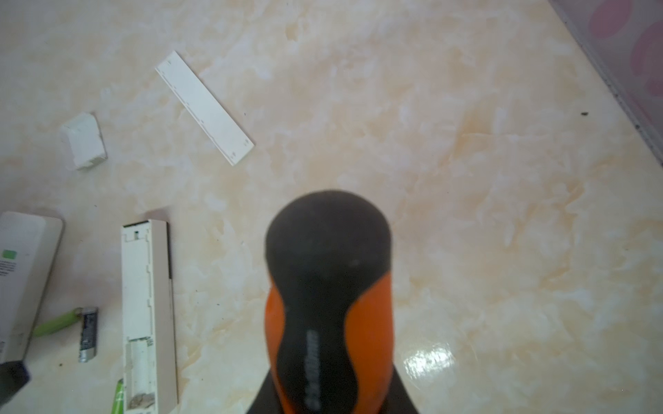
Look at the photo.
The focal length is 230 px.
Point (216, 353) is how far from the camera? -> 20.2 centimeters
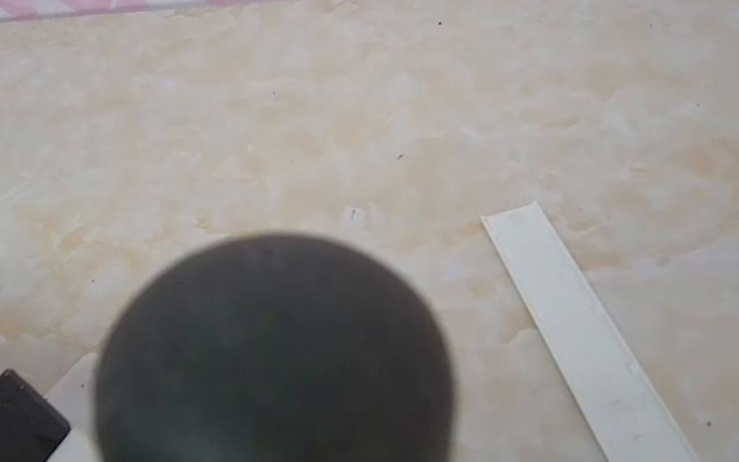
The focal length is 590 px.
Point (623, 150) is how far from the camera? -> 34.1 centimeters
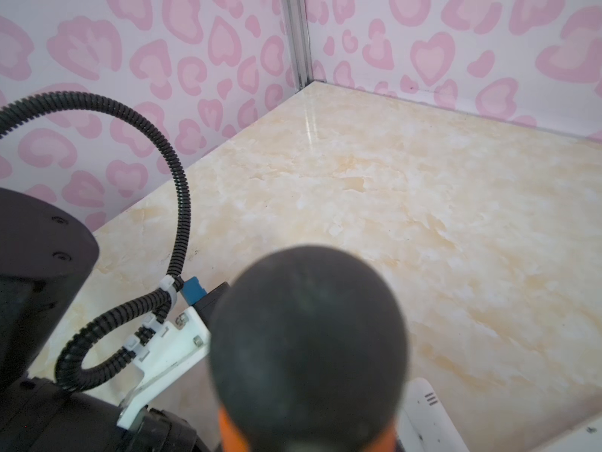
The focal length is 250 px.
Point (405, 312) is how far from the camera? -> 23.1 centimeters
